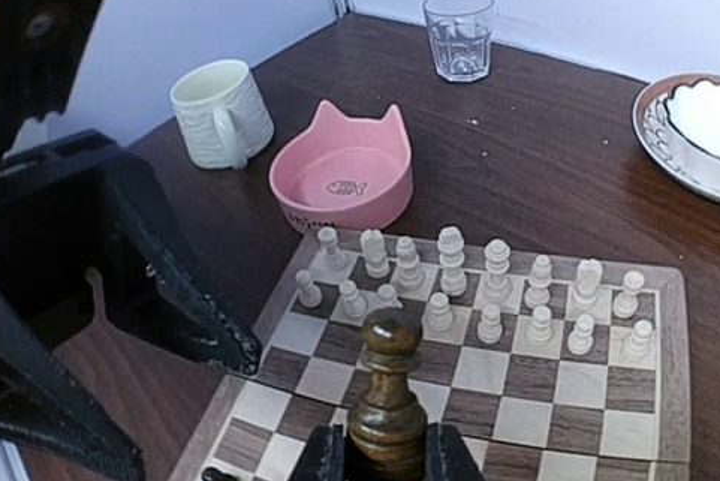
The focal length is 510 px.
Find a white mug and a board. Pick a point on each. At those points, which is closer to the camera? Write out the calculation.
White mug: at (223, 116), depth ≈ 47.6 cm
Board: at (580, 438), depth ≈ 23.9 cm
Comparison: 23.9 < 47.6
Closer to the camera: board
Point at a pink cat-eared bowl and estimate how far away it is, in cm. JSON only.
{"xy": [343, 174], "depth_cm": 47.7}
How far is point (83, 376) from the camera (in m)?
0.347
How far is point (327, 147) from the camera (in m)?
0.500
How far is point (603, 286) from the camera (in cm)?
31.4
